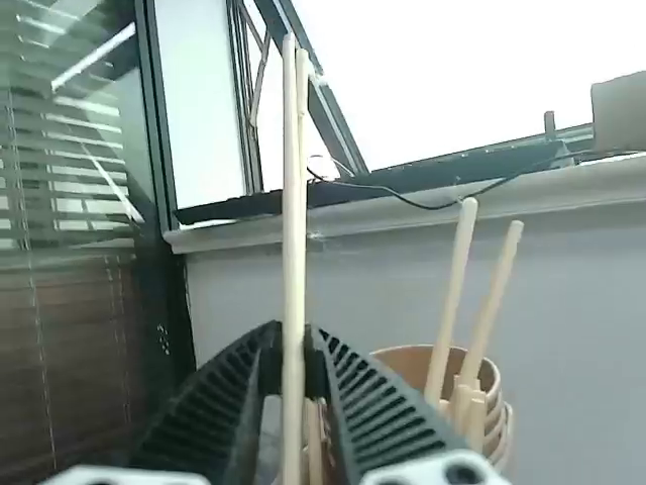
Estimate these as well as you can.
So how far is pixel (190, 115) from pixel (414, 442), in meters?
Roughly 0.792 m in a straight line.
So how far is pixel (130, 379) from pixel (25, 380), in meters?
Roughly 0.129 m in a straight line.
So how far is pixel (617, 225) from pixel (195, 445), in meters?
Roughly 0.351 m in a straight line.
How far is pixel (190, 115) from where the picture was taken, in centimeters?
The camera is 78.5 cm from pixel (190, 115).
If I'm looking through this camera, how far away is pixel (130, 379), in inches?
Maybe 25.1 in.
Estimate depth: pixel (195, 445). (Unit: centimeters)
I'd estimate 8.2 cm.
